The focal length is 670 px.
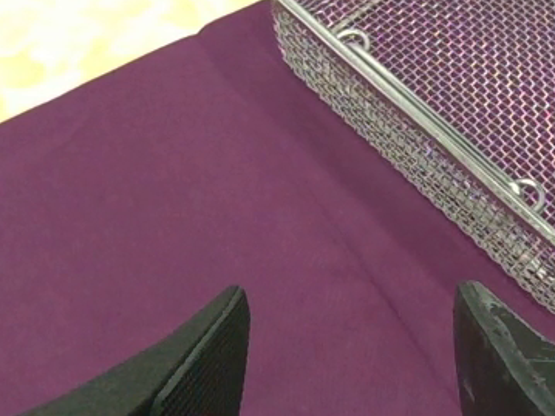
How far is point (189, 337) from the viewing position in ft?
0.363

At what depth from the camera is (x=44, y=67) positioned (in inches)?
15.59

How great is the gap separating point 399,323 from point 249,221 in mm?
93

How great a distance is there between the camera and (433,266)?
338 millimetres

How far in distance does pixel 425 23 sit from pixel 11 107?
244mm

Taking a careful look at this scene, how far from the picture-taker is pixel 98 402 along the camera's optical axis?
8.5 centimetres

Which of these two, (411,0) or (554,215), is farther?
(411,0)

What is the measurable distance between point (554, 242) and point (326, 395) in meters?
0.126

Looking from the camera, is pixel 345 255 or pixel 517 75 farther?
pixel 517 75

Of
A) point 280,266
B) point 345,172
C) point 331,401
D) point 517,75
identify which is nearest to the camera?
point 331,401

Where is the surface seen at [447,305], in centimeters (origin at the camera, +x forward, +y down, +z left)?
(32.9, 4.9, -8.6)

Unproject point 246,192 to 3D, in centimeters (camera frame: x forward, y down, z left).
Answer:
(35.9, -0.8, 1.5)

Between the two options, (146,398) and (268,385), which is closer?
(146,398)

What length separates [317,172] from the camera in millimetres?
363

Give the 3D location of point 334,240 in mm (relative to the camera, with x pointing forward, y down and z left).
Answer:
(346, 17, -31)

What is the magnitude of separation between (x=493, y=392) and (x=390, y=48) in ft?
1.055

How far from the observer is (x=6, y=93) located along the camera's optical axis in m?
0.388

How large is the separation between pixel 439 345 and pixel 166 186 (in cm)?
16.3

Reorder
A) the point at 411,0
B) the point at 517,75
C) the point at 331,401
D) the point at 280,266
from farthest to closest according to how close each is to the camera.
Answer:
the point at 411,0 → the point at 517,75 → the point at 280,266 → the point at 331,401

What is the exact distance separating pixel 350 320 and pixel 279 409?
5.4cm

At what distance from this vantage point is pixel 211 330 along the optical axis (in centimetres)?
11.2

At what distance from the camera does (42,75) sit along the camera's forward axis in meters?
0.394

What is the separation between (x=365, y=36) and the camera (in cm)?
38.2
